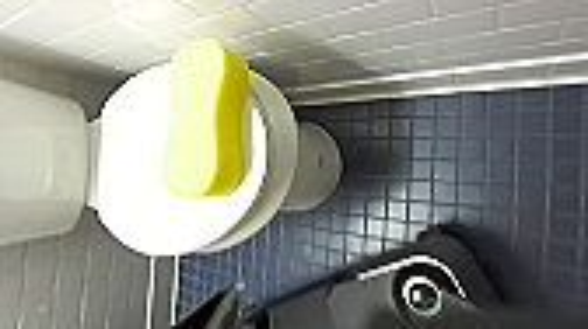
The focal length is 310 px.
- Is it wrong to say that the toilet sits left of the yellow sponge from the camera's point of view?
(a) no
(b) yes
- (a) no
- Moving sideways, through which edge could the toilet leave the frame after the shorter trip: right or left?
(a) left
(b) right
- (a) left
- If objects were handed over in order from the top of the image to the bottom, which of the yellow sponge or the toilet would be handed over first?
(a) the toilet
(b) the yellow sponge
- (b) the yellow sponge
